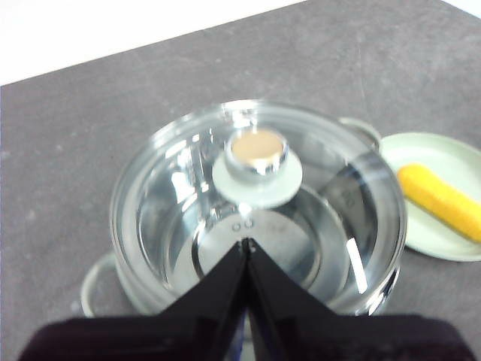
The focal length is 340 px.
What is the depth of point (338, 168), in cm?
34.3
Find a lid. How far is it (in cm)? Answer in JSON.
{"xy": [278, 174], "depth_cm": 24.5}
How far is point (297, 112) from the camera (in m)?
0.358
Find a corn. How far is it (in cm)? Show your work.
Pixel: (423, 187)
Opposite edges: (434, 214), (452, 187)
Span in pixels = √((452 - 434)² + (214 - 187)²) = 32 px
Real span ≈ 4.0 cm
Depth = focal length · real span / span in pixels = 340 · 4.0 / 32 = 42.5 cm
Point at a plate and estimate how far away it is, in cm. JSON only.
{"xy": [453, 159], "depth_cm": 48.6}
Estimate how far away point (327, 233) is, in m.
0.371
